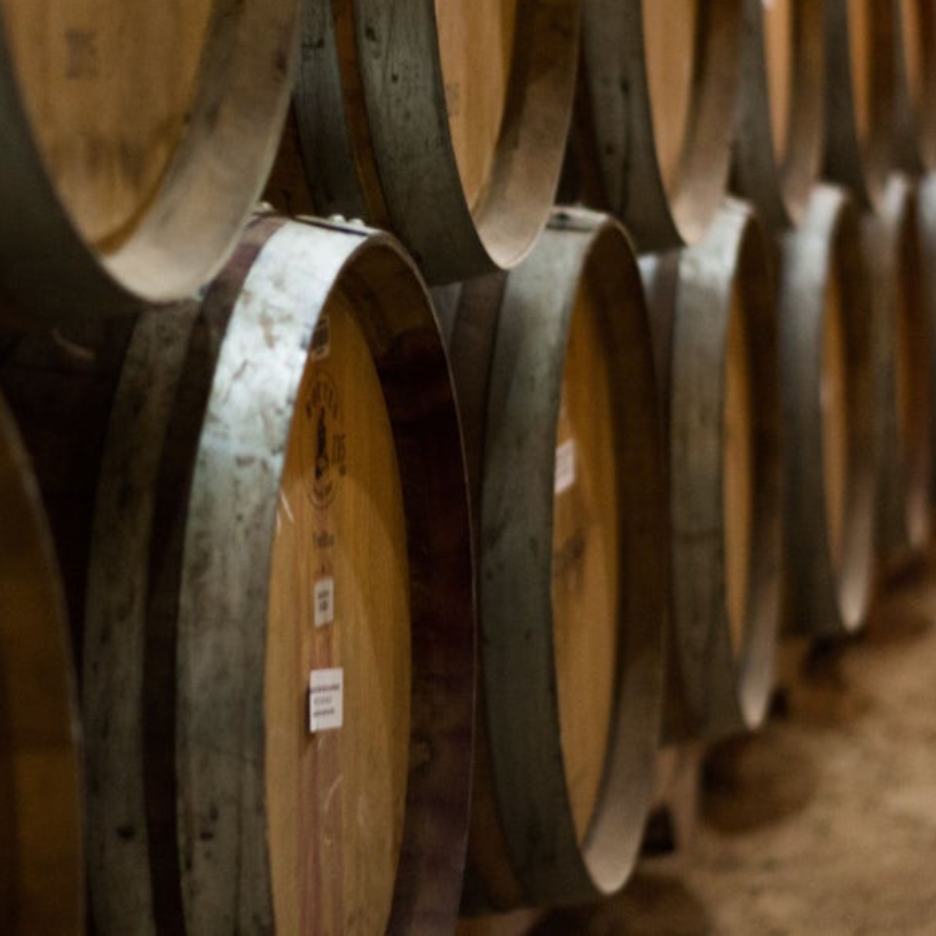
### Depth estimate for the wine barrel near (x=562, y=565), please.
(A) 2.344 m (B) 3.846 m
(A) 2.344 m

